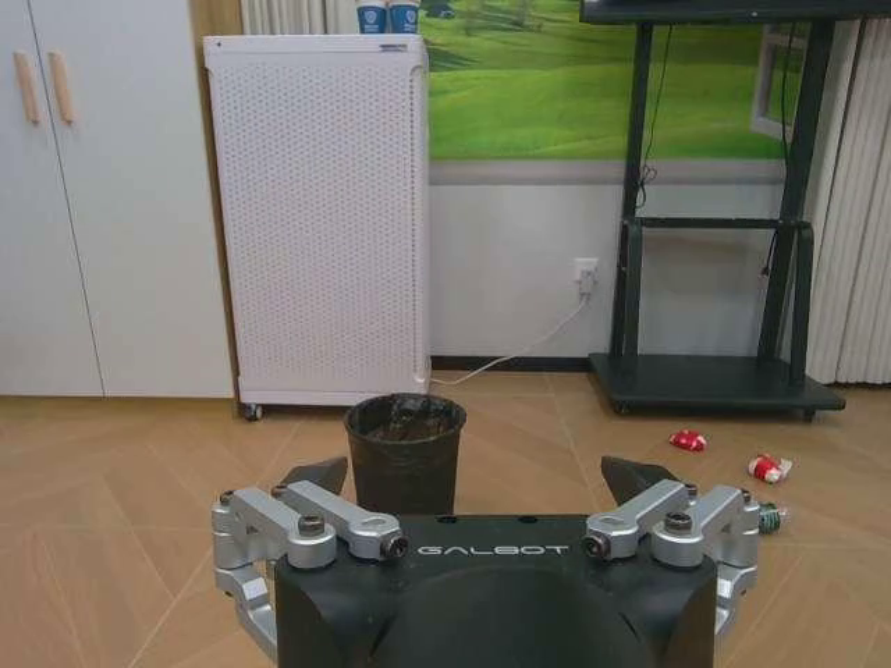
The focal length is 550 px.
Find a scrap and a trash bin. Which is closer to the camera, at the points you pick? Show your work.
Scrap: at (688, 440), depth ≈ 150.5 cm
Trash bin: at (405, 454), depth ≈ 98.3 cm
Depths: 98.3 < 150.5
Closer to the camera: trash bin
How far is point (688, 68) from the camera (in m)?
1.799
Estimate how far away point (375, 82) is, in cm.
139.6
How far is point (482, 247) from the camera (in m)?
1.996
